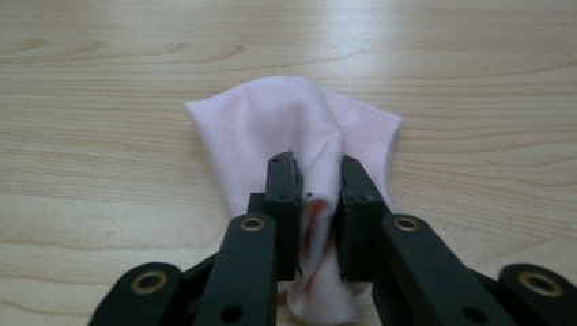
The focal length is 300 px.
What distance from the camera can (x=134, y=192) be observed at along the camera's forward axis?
118 mm

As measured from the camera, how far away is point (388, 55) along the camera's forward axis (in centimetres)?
15.1

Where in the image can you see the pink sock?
[293,128]

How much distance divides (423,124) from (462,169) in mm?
25

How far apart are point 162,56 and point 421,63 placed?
135 millimetres

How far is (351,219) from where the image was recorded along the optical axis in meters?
0.075

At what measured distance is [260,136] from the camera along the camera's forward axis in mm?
105

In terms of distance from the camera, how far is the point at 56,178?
12.3 cm

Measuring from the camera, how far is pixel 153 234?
0.358 ft

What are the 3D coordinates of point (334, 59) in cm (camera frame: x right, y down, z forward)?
(2.4, -5.4, 15.1)

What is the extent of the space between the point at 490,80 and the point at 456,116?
30mm

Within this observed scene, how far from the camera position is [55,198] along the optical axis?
0.388 ft

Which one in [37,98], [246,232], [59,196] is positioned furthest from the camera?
[37,98]

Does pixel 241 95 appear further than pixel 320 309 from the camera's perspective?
Yes

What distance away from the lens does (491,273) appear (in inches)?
3.83

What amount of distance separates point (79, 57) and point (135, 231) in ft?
0.376

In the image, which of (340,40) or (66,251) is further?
(340,40)

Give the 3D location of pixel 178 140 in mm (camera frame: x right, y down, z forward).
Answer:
(-48, -10, 130)
